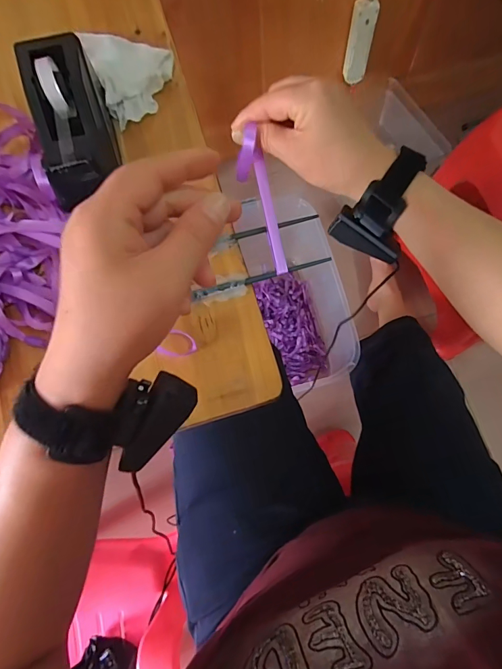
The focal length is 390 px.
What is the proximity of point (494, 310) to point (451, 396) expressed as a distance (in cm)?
39.3

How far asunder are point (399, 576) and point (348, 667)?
0.061m

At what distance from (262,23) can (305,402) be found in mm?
916

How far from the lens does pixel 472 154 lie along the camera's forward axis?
77.5 centimetres

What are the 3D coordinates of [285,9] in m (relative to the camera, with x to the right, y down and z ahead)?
(0.085, -0.744, 0.944)

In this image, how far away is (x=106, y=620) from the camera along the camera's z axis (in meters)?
0.675

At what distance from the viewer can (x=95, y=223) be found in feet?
0.656

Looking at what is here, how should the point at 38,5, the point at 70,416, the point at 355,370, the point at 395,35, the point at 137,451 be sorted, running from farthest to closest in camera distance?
1. the point at 395,35
2. the point at 355,370
3. the point at 38,5
4. the point at 137,451
5. the point at 70,416

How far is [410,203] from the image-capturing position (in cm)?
31.1

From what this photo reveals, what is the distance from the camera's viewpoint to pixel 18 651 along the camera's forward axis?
23.3 centimetres

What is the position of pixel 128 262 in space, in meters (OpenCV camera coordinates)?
(-0.060, -0.035, 0.202)

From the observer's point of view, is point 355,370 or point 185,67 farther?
point 185,67

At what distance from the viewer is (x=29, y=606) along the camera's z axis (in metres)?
0.228

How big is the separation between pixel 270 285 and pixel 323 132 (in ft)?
2.676

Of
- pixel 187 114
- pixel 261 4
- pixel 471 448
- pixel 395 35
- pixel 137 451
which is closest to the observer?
pixel 137 451

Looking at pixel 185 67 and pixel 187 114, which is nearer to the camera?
pixel 187 114

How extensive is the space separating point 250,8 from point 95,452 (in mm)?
1057

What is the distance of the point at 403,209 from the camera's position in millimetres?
316

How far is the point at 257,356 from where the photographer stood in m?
0.356

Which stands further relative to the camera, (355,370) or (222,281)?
(355,370)

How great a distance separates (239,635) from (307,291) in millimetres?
936

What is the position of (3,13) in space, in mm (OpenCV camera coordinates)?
(-278, -364, 495)

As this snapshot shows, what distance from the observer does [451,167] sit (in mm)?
850
